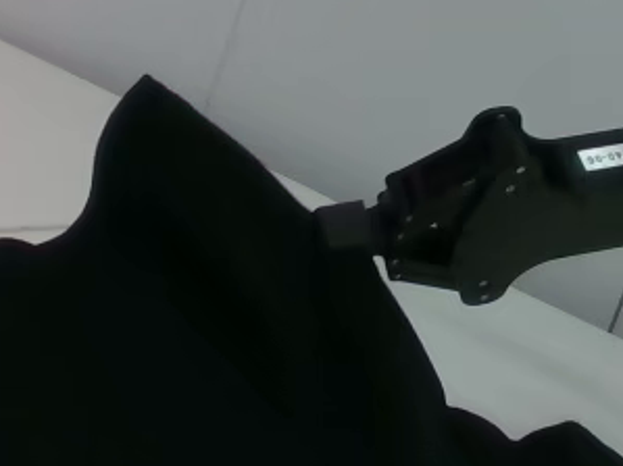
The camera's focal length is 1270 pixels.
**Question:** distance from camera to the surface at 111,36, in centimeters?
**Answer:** ~106.6 centimeters.

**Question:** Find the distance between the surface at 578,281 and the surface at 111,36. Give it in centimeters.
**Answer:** ~44.2 centimeters.

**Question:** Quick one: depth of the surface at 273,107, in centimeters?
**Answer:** ~100.3 centimeters.

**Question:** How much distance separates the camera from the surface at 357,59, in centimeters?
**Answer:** ~96.7 centimeters.

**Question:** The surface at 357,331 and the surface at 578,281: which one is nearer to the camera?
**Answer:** The surface at 357,331.

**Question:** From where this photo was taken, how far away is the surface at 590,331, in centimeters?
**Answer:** ~84.4 centimeters.

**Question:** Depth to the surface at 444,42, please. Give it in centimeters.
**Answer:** ~93.1 centimeters.

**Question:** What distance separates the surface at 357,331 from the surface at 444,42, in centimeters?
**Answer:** ~49.0 centimeters.

